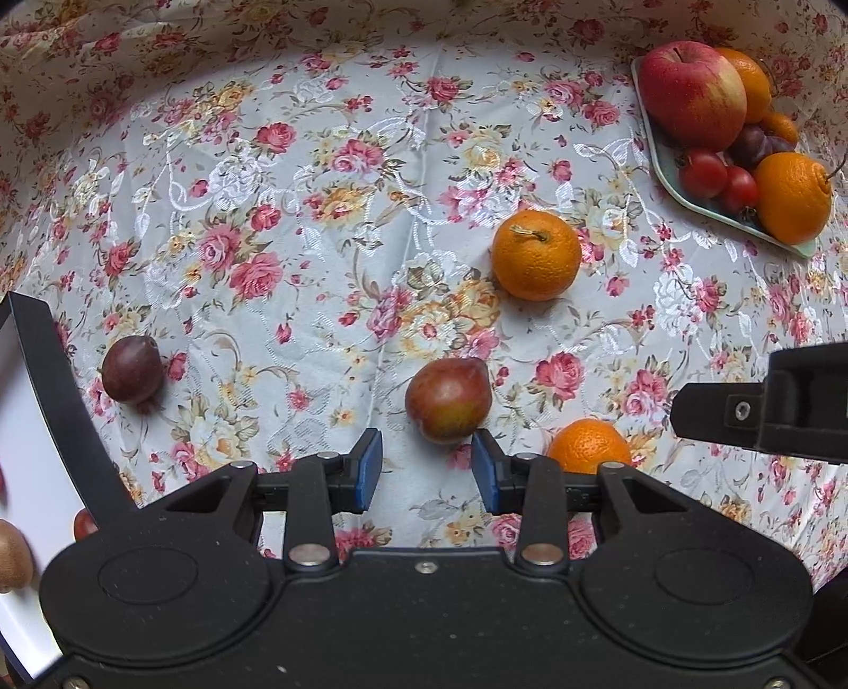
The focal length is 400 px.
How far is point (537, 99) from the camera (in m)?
0.210
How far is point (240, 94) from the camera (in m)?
0.205
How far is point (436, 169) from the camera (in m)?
0.199
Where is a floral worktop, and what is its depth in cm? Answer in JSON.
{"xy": [318, 212], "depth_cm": 19.3}
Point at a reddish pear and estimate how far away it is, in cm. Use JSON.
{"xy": [449, 399], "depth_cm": 14.9}
